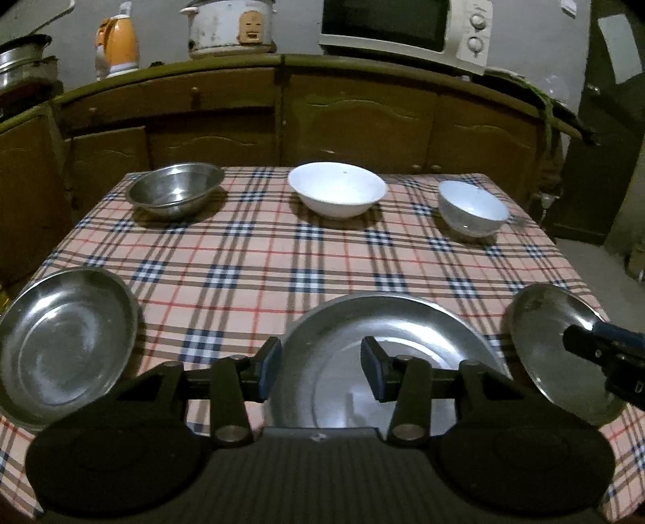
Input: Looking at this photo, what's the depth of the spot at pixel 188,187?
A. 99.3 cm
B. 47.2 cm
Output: B.
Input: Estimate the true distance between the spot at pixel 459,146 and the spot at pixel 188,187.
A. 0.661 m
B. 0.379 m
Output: A.
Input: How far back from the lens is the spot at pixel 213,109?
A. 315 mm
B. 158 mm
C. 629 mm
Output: C.
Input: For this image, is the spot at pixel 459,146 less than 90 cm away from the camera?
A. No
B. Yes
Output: B.
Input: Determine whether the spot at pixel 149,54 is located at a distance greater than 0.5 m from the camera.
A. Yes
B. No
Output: A.
